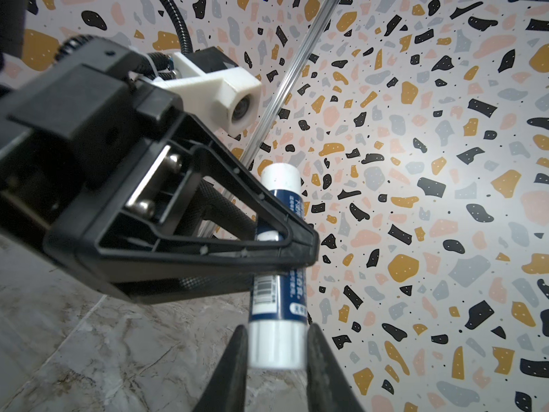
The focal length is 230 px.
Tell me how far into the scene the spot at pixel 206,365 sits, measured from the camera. 430 millimeters
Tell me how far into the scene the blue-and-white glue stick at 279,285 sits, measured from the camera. 94 millimeters
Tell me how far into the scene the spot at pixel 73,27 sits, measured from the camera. 439 millimeters
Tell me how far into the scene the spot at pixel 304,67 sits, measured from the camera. 799 millimeters
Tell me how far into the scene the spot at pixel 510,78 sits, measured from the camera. 501 millimeters
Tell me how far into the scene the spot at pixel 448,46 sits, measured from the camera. 578 millimeters
